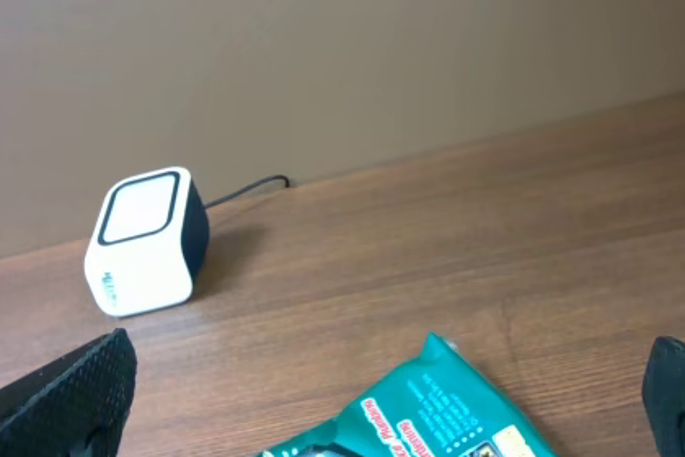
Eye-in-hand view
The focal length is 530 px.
From the fingertips, how far forward (along the gripper axis) is the package located at [433, 415]?
A) 12.0 cm
B) 25.4 cm
C) 5.7 cm
D) 2.7 cm

A) 12.0 cm

The package located at [433, 415], left of the hand or right of it?
A) right
B) left

A) right

